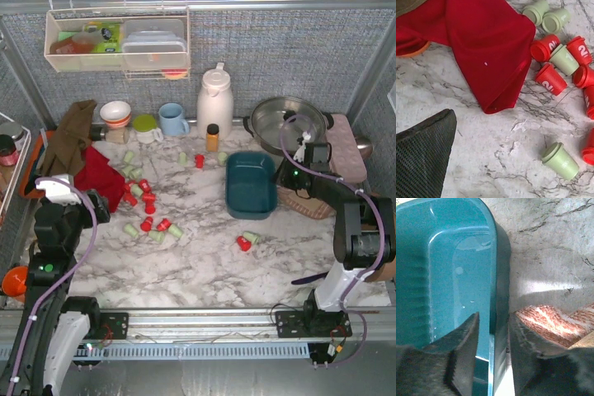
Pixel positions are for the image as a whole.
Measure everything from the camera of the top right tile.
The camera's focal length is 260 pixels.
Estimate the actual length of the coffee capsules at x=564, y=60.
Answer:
44mm
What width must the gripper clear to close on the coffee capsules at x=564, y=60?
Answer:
28mm
